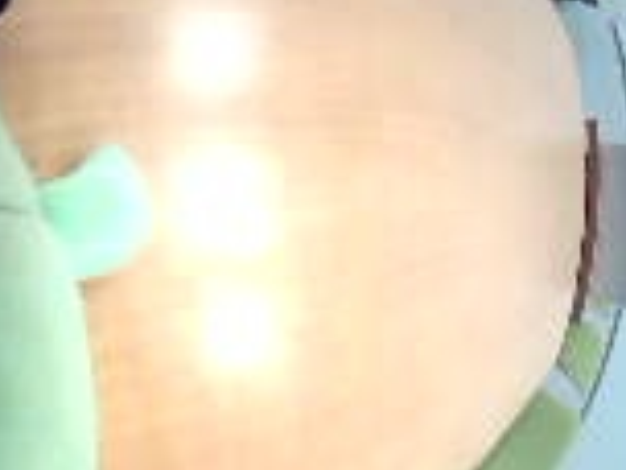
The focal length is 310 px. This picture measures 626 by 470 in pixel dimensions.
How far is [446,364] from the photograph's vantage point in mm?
109

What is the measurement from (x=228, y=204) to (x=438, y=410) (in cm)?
11.8

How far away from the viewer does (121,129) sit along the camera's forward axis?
1.66 inches

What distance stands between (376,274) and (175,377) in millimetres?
51

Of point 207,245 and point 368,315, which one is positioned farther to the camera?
point 368,315

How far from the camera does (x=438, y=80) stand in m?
0.09

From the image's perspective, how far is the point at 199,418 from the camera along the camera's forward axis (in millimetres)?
51

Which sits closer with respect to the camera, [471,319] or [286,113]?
[286,113]

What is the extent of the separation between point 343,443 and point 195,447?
0.05 meters

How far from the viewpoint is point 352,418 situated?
7.9 centimetres

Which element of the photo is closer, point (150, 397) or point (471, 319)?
point (150, 397)

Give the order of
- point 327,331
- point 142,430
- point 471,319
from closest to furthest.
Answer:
point 142,430 < point 327,331 < point 471,319

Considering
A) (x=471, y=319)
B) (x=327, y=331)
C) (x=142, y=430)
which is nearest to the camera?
(x=142, y=430)

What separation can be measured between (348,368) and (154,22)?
8.4 centimetres

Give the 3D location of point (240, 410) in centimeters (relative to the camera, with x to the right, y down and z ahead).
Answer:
(-1.3, 3.6, 5.6)

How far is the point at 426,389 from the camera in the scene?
0.336ft

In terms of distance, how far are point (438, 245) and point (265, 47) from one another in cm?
6.9

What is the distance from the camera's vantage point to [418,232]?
0.09m

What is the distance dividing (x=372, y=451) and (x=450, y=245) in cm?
7.1

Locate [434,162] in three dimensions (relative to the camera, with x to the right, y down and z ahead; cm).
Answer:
(3.4, -2.0, 8.7)

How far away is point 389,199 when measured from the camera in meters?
0.08

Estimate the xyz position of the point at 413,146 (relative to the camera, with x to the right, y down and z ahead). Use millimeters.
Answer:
(26, -23, 81)

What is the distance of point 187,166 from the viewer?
1.89 inches
